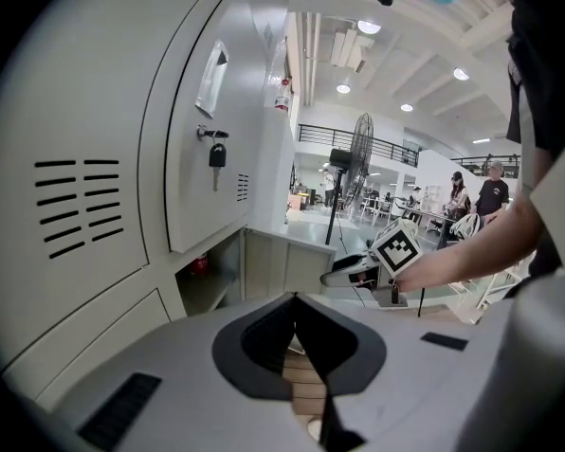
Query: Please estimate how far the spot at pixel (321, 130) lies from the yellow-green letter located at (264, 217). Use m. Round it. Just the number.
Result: Not in the image
Query: Can you see a key? (Y/N)
Result: Y
